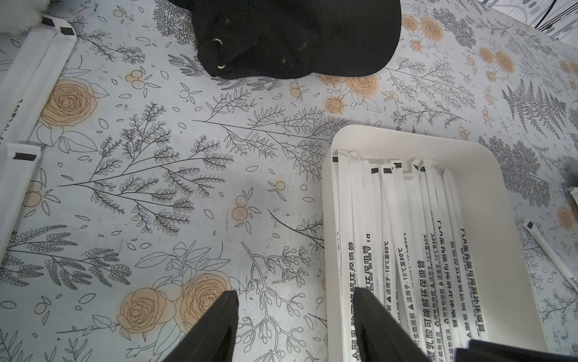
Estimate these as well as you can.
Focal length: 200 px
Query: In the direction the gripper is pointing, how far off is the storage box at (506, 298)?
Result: 6.1 cm or so.
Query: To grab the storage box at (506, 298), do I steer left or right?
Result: Pretty sure it's right.
